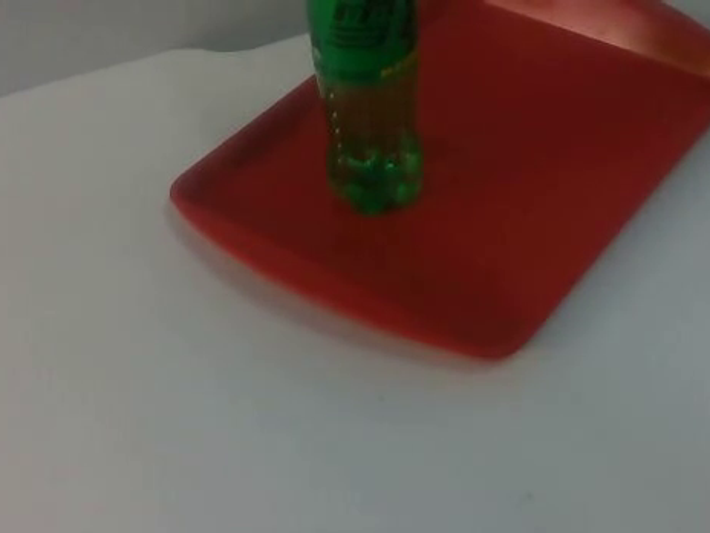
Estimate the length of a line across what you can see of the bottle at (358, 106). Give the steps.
True size: about 5.3 cm
Endpoints: (324, 107), (414, 105)
Size in the image = sqrt((414 - 324)^2 + (107 - 105)^2) = 90 px
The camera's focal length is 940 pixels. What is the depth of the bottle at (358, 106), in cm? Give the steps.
Distance = focal length * true size / size in the image = 940 * 5.3 / 90 = 55.4 cm
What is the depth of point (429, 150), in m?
0.64
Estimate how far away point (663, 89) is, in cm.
68.1
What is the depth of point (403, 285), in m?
0.55
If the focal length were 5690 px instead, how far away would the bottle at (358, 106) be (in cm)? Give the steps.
Distance = focal length * true size / size in the image = 5690 * 5.3 / 90 = 335.1 cm
